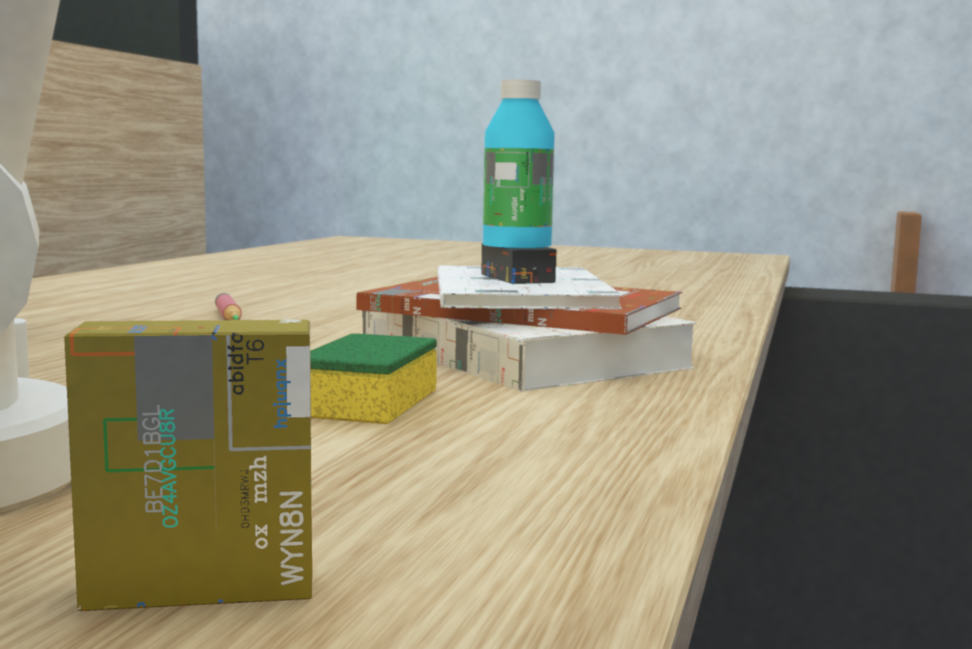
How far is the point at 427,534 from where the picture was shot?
0.394 m

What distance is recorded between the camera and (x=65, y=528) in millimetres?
393

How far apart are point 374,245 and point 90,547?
145.2 cm

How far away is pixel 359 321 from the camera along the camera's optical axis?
3.009ft

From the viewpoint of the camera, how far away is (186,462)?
0.319 m

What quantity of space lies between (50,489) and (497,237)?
396mm

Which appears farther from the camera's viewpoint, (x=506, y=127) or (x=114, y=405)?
(x=506, y=127)

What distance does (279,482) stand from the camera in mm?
325

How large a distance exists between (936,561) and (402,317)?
1120mm

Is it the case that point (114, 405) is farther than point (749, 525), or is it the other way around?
point (749, 525)

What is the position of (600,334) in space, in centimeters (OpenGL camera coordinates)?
(7.6, -0.7, -67.6)

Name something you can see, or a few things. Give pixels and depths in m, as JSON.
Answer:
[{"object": "book", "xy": [532, 296], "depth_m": 0.682}, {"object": "box", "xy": [190, 462], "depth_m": 0.319}]

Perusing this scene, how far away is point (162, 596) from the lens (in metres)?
0.325

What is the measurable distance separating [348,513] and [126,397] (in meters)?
0.129

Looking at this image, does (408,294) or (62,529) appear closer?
(62,529)

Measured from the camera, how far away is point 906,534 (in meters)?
1.530

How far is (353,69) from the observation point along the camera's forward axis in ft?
10.167

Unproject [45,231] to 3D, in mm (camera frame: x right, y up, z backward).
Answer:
(-710, 150, -1625)
